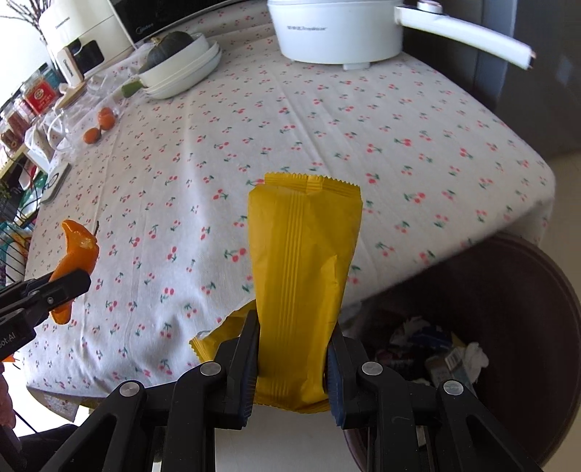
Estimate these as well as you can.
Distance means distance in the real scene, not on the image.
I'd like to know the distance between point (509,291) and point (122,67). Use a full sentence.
From point (509,291) to point (122,67) it is 831 millimetres.
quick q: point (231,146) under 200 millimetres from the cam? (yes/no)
no
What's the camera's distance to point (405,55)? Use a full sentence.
The distance from the camera to point (405,55) is 342 millimetres.
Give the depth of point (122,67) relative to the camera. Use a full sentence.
From the viewpoint of this photo, point (122,67) is 415 millimetres away.
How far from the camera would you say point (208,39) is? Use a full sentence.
The z-distance from the camera to point (208,39) is 424 millimetres.
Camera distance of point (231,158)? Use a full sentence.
The scene depth at point (231,158) is 273 millimetres.
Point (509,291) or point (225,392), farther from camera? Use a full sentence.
In this photo, of point (509,291) and point (225,392), the more distant one is point (509,291).
